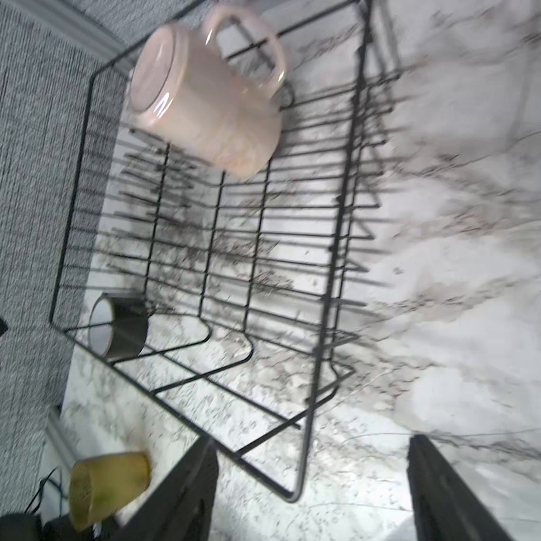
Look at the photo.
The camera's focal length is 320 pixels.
1. Work out how far left or right the dish rack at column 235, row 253 is from the claw. Measure in centimetres.
left: 9.7 cm
2. What's the camera depth reading for the dish rack? Measure in centimetres.
39.6 cm
